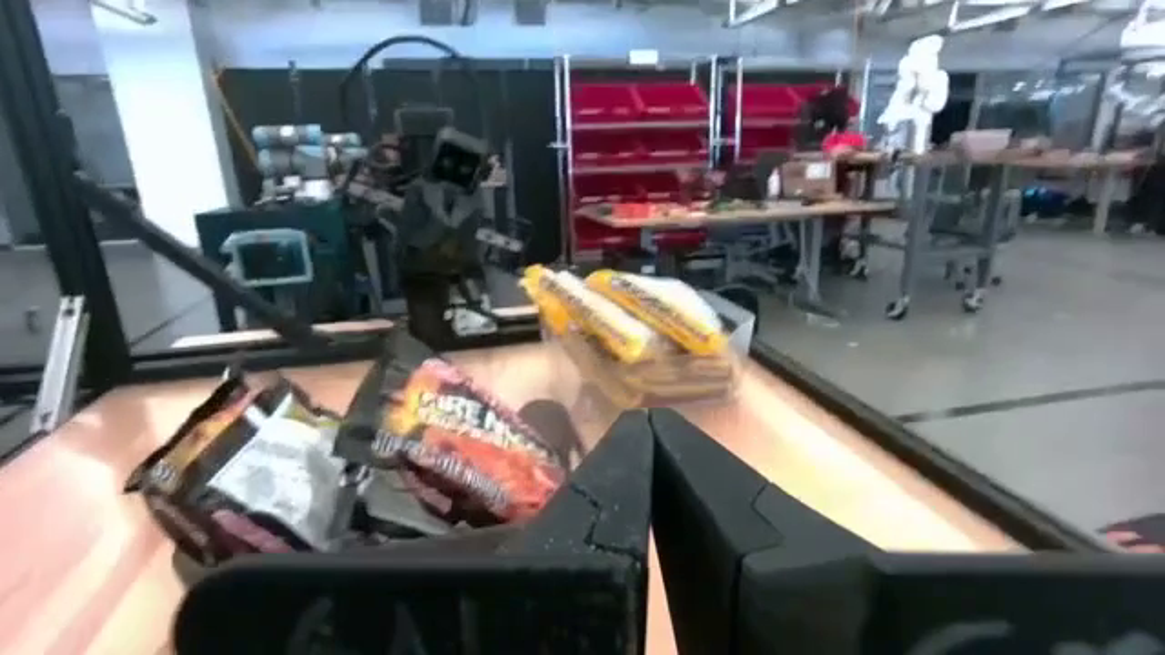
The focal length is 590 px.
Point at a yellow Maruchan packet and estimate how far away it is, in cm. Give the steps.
Location: (661, 301)
Endpoints: (613, 271), (725, 343)
Apparent span = sqrt((725 - 613)^2 + (343 - 271)^2) = 133 px
Physical span: about 12.6 cm
Depth = focal length * physical span / apparent span = 590 * 12.6 / 133 = 55.9 cm
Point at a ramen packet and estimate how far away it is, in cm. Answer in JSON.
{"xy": [237, 483], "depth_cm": 25.6}
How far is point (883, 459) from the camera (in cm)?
45.9
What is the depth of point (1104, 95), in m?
4.477
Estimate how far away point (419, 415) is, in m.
0.277
